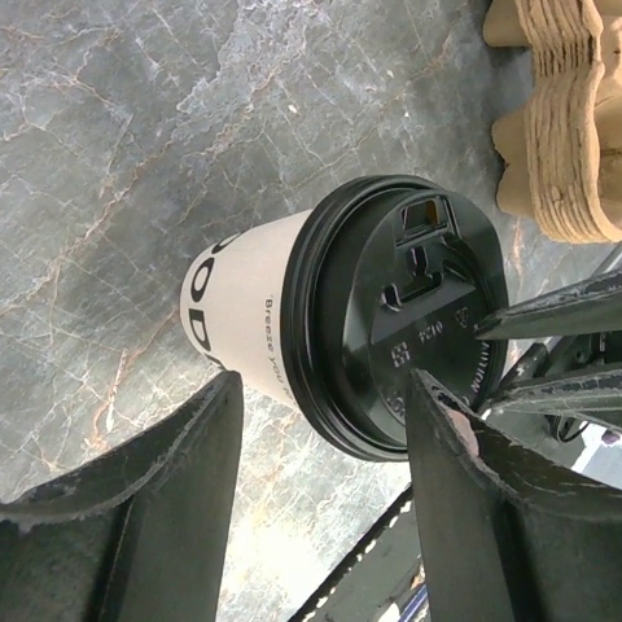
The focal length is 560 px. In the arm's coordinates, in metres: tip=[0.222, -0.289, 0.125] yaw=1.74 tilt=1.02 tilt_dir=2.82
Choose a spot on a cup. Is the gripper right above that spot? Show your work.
Cup: pixel (337, 298)
Spot straight below the gripper: (316, 381)
Error right in the image ~ 0.004 m
Error up in the image ~ 0.022 m
Image right, in the arm's axes = (cos(yaw), sin(yaw)) = (cos(1.74), sin(1.74)) = (-0.168, 0.986)
Image up, in the arm's axes = (-sin(yaw), cos(yaw)) = (-0.986, -0.168)
Move = error right * image right + error up * image up = 0.004 * (-0.168, 0.986) + 0.022 * (-0.986, -0.168) = (-0.022, 0.000) m
Goal = tip + move = (0.222, -0.289) + (-0.022, 0.000) = (0.200, -0.289) m
Distance to move = sqrt((-0.022)**2 + 0.000**2) = 0.022 m
Lined up (within 0.02 m)? 0.022 >= 0.02, so no
